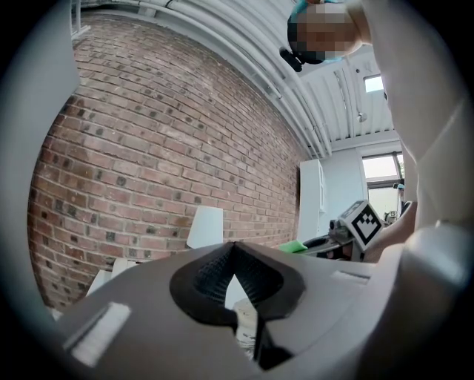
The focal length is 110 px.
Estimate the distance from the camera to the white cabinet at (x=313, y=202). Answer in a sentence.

From the lens, the white cabinet at (x=313, y=202) is about 126.3 centimetres away.

